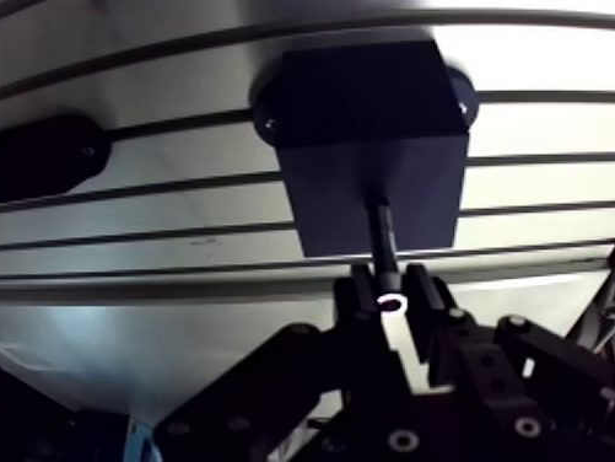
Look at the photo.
Can you tell how far the surface at x=5, y=108 is from the camera?
[1] 16 in
[2] 9 in
[3] 46 in
[4] 27 in
Answer: 2
Tell me how far into the scene the bolt at pixel x=382, y=246 sits, measured from the camera.
[1] 7 in
[2] 2 in
[3] 15 in
[4] 3 in
Answer: 1
What's the distance from my viewpoint to the surface at x=447, y=36?
[1] 8 in
[2] 15 in
Answer: 1
How far is the surface at x=128, y=380 from me, looking through this camera?
[1] 90 in
[2] 58 in
[3] 23 in
[4] 37 in
Answer: 3
The surface at x=376, y=194 is how far from the camera?
[1] 13 in
[2] 8 in
Answer: 2
Estimate the real-world distance between the bolt at pixel x=382, y=246 and the surface at x=66, y=227.
[1] 17 in
[2] 11 in
[3] 28 in
[4] 46 in
Answer: 2
I want to know how far the surface at x=5, y=108 is from the surface at x=376, y=194.
[1] 43 in
[2] 9 in
[3] 15 in
[4] 26 in
Answer: 2
